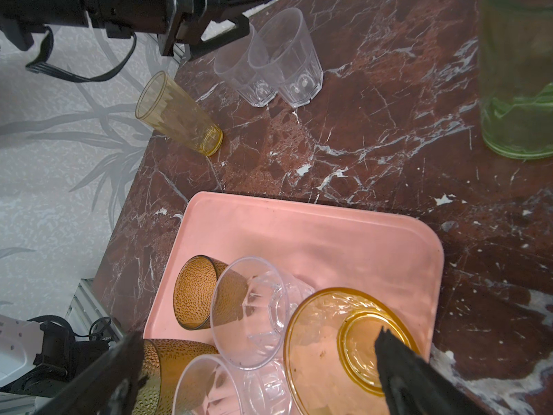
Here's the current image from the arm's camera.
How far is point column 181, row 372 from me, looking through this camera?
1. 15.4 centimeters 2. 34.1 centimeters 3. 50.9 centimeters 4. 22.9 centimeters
4. 22.9 centimeters
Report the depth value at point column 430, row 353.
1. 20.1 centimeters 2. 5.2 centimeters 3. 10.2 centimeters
1. 20.1 centimeters
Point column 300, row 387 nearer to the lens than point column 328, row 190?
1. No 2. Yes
2. Yes
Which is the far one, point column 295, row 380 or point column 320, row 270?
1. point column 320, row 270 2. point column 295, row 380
1. point column 320, row 270
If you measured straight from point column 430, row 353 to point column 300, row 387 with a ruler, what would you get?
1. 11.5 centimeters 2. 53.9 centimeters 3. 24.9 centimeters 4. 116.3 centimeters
1. 11.5 centimeters
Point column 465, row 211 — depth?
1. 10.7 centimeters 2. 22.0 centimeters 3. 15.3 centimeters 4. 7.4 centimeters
2. 22.0 centimeters
